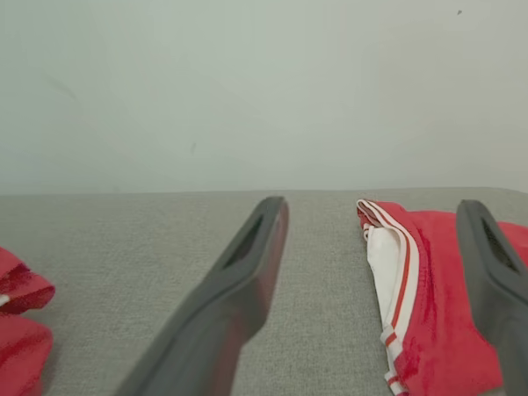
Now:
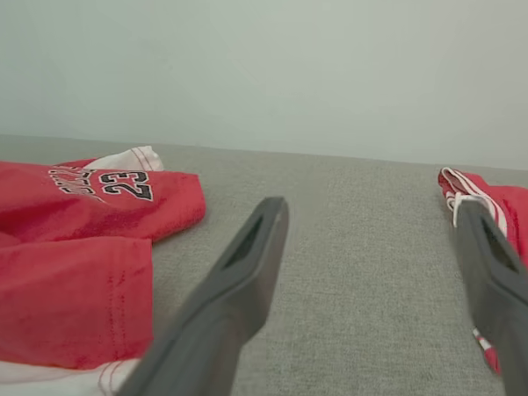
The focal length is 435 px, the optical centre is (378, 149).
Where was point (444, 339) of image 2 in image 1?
[355, 388]
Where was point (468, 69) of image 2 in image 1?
[391, 90]
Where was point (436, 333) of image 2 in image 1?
[346, 382]
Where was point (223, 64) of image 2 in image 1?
[135, 101]
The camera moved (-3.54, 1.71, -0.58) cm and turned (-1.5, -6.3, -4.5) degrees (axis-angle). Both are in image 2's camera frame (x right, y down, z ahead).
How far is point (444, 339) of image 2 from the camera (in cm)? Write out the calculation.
Same point in image 1: (355, 388)
Lens distortion: small
Without the rotation = (355, 388) rotated by (1.5, 6.3, 4.5) degrees = (385, 372)
Shift in x = 385 - 444 = -59 px
Pixels from centre = 385 - 378 = 7 px
Depth = (focal length · move right - pixels from centre · move ahead) / shift = (435 · (-3.54) - 7 · (-0.58)) / (-59) = (-1539.9 - (-4.06)) / (-59) = -1535.84 / (-59) = 26.0 cm
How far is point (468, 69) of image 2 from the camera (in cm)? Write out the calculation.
Same point in image 1: (391, 90)
Lens distortion: small
Without the rotation = (391, 90) rotated by (1.5, 6.3, 4.5) degrees = (444, 81)
Shift in x = 444 - 468 = -24 px
Pixels from centre = 444 - 378 = 66 px
Depth = (focal length · move right - pixels from centre · move ahead) / shift = (435 · (-3.54) - 66 · (-0.58)) / (-24) = (-1539.9 - (-38.28)) / (-24) = -1501.62 / (-24) = 62.6 cm
